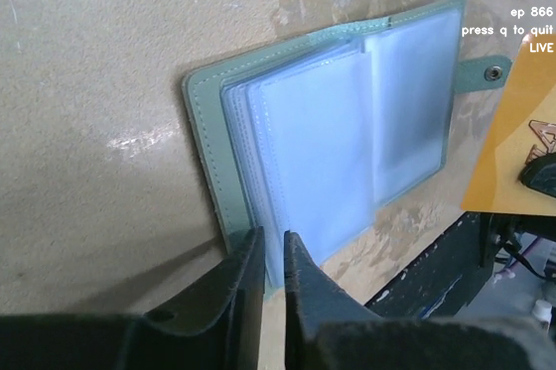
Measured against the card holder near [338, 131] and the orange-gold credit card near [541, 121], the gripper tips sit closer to the card holder.
